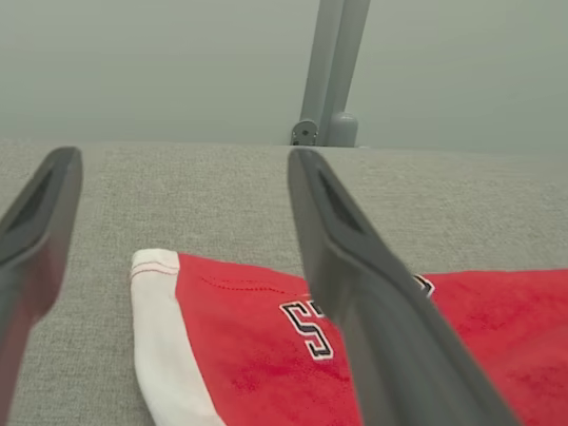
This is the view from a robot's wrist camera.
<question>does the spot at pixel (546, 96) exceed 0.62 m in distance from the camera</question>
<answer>yes</answer>
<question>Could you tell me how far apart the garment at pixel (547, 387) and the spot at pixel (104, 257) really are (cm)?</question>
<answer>19.8</answer>
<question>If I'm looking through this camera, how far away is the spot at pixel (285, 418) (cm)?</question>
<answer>20.2</answer>
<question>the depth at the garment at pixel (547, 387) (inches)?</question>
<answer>7.6</answer>
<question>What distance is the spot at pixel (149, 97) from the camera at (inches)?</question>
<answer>26.1</answer>
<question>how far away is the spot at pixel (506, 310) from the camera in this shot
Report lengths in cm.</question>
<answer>22.2</answer>
